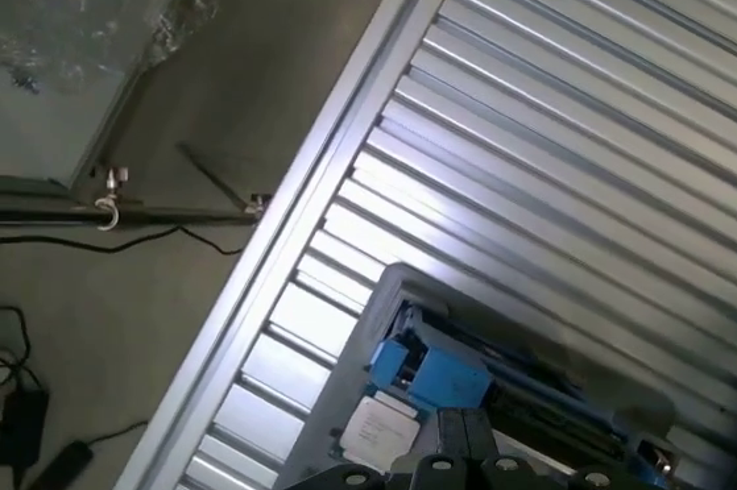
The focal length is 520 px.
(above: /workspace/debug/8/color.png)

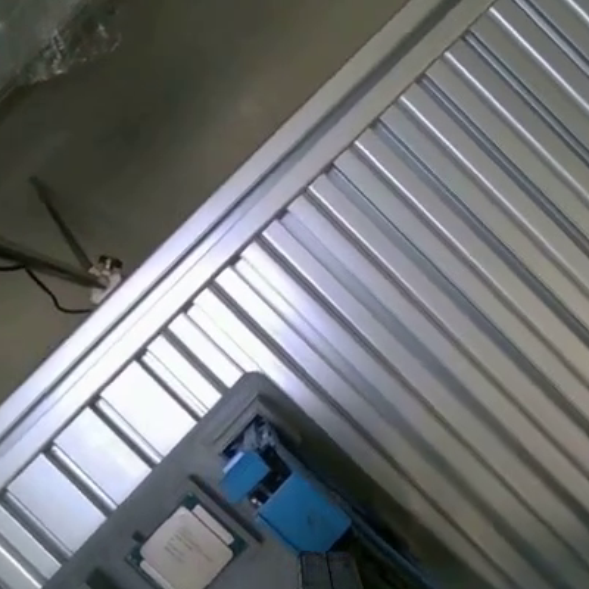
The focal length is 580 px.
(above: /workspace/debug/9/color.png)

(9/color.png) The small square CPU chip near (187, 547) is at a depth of thirty-two centimetres.
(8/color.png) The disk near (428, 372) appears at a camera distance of nineteen centimetres.
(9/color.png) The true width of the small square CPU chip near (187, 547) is five centimetres.
